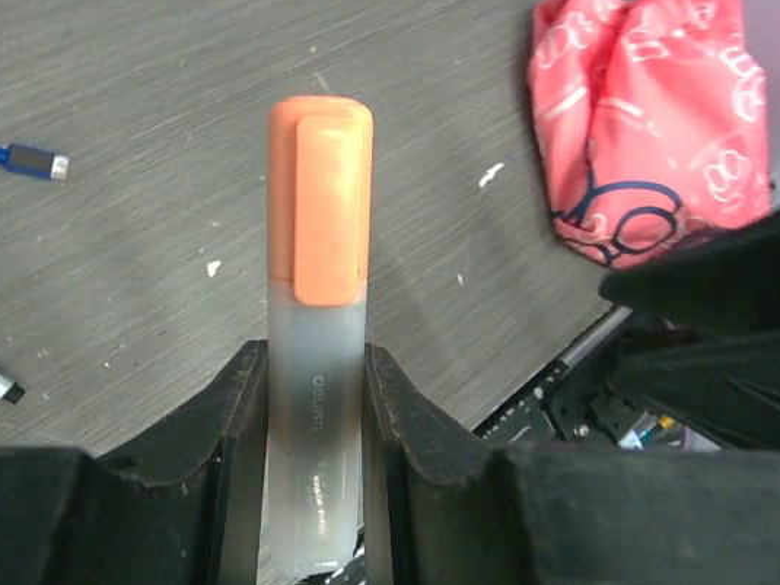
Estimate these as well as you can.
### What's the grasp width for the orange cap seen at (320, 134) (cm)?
2.2

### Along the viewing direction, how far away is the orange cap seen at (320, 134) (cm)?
11.9

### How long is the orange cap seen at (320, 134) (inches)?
1.8

